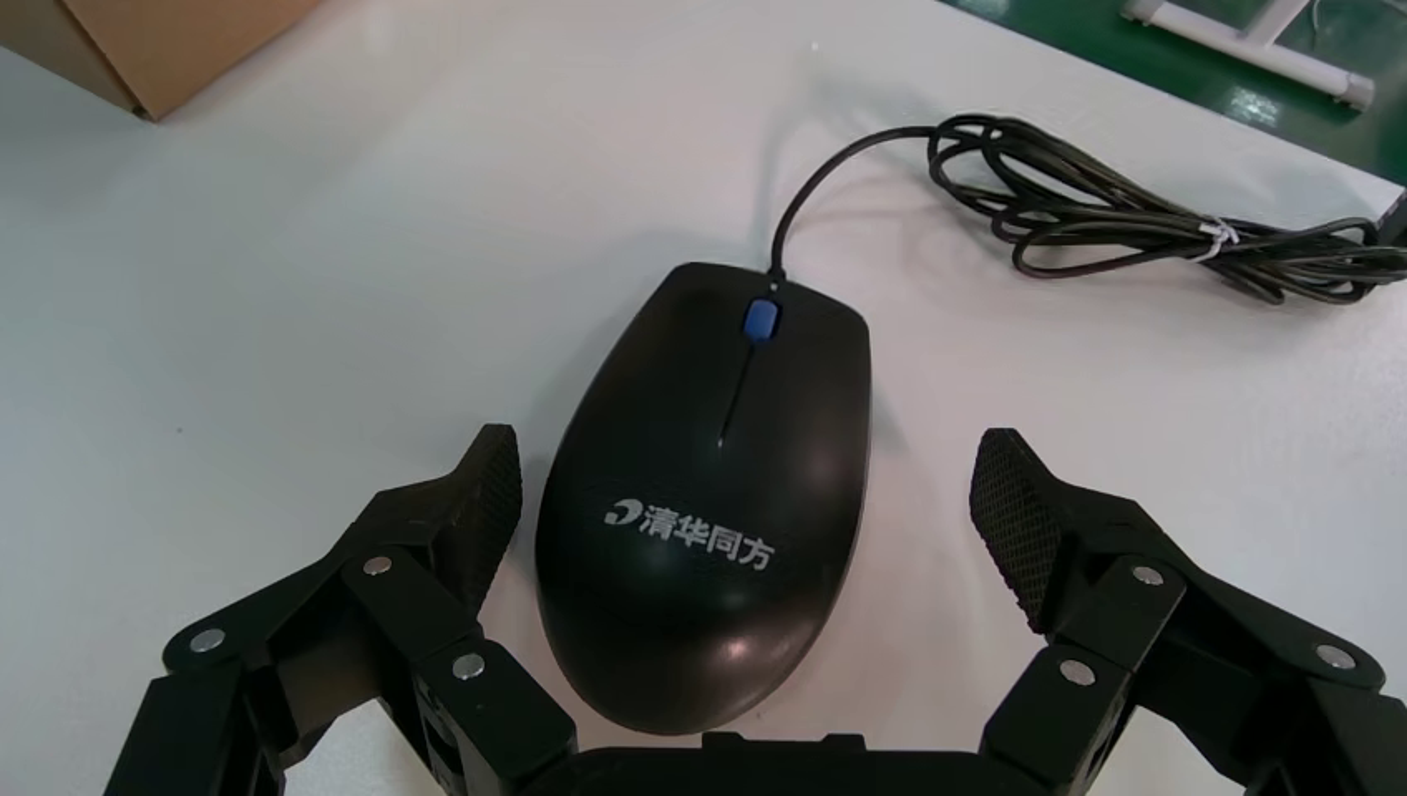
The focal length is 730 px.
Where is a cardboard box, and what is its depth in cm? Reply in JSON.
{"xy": [143, 50], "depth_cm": 20.6}
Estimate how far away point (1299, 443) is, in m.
0.20
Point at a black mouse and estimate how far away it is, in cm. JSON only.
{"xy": [705, 481], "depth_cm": 13.7}
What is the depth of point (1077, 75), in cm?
27.8
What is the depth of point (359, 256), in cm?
20.2
